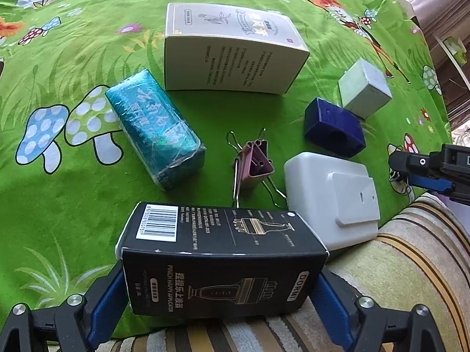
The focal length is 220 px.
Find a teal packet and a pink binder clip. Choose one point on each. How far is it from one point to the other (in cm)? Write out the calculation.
Teal packet: pixel (155, 131), depth ≈ 10.7 cm
Pink binder clip: pixel (253, 167), depth ≈ 11.8 cm
Difference in the image plane ≈ 5.4 cm
Depth difference = 11.8 - 10.7 = 1.1 cm
Total distance = √(difference in the image plane² + depth difference²) = √(5.4² + 1.1²) = 5.5 cm
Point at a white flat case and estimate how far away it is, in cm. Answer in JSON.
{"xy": [329, 196], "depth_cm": 12.1}
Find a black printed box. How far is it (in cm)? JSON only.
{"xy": [224, 254], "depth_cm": 8.0}
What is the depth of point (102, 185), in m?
0.122
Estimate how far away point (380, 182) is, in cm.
17.0
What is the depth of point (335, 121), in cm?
14.1
